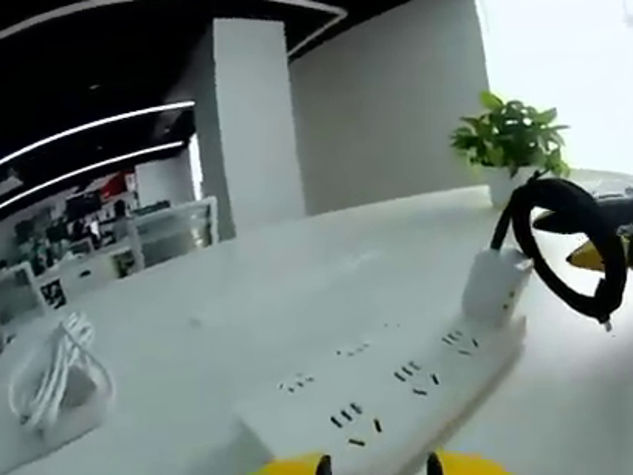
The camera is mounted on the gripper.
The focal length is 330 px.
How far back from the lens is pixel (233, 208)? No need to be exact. Depth: 95in.
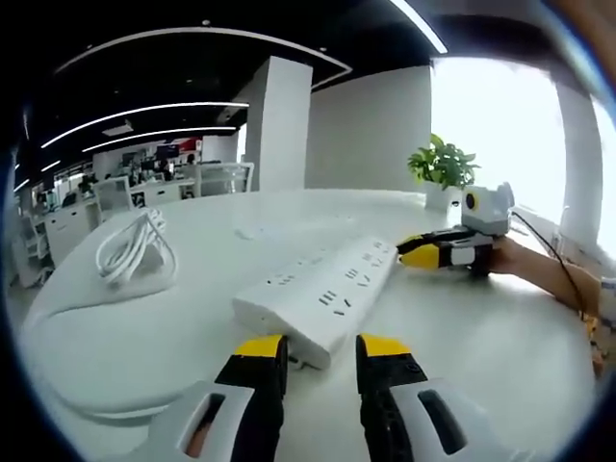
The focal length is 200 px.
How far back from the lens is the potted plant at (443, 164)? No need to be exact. Depth: 28in.
